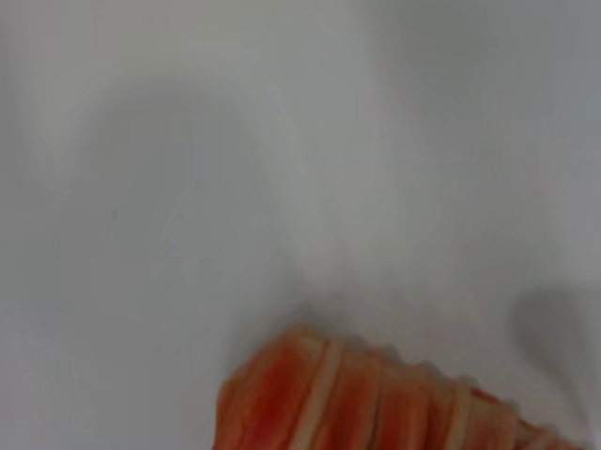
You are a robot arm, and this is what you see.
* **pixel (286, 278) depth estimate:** 19.8 cm
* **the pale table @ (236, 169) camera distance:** 20.2 cm
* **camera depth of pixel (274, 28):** 20.8 cm
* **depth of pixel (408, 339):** 19.5 cm
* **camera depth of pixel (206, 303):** 19.7 cm
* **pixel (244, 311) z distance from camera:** 19.6 cm
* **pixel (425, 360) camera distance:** 19.5 cm
